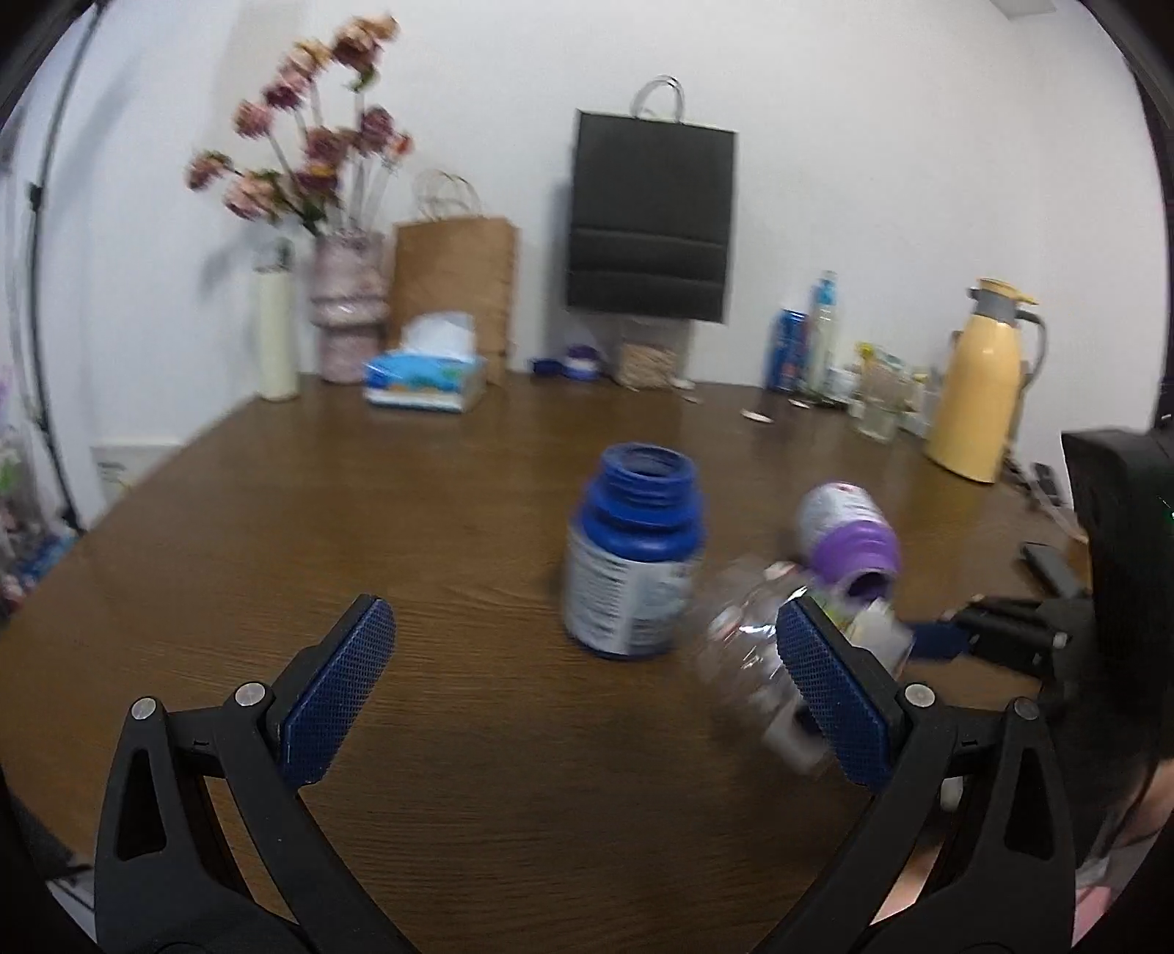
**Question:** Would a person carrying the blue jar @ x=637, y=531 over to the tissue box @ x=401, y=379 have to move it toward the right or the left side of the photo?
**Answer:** Left.

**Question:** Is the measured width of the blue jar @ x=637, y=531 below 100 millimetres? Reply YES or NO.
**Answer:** YES.

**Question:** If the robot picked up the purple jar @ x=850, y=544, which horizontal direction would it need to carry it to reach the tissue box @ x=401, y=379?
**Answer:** Left.

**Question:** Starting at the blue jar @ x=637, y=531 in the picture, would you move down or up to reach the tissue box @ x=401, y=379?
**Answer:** Up.

